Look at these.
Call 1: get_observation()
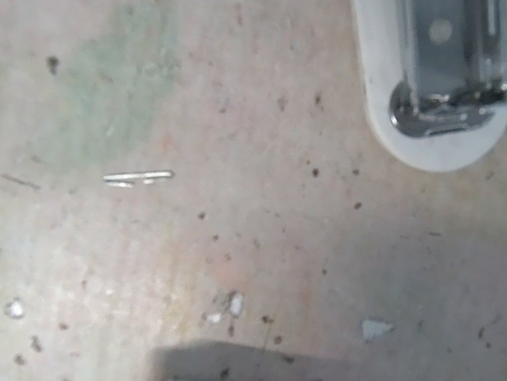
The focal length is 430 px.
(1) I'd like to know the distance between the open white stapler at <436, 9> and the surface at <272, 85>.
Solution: Estimated: 32 mm.
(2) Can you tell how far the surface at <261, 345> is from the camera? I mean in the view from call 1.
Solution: Estimated at 92 mm.
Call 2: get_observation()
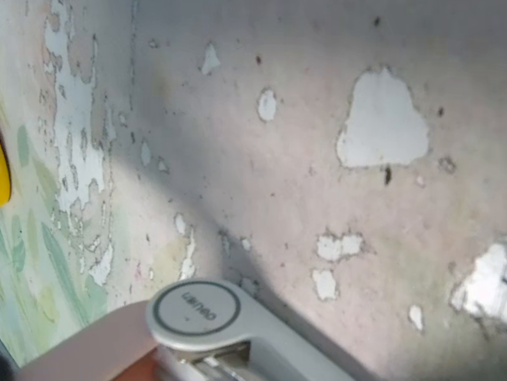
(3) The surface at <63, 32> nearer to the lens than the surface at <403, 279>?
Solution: No.
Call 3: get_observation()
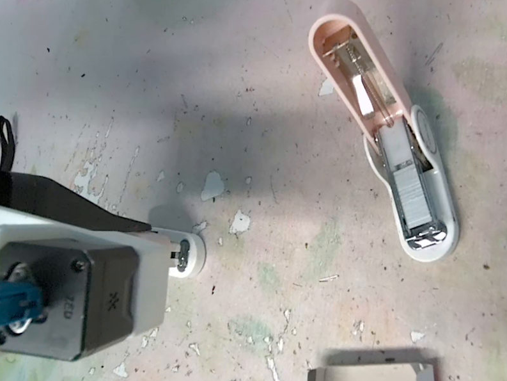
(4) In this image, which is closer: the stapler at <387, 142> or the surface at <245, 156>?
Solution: The nearer one is the stapler at <387, 142>.
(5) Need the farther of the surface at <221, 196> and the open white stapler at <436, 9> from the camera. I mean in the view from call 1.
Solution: It's the surface at <221, 196>.
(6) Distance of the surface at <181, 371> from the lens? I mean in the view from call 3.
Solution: 291 mm, roughly.
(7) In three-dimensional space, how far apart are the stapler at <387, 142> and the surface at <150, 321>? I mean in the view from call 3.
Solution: I'd say 121 mm.
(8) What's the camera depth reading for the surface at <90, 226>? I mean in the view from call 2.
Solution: The camera is 206 mm from the surface at <90, 226>.
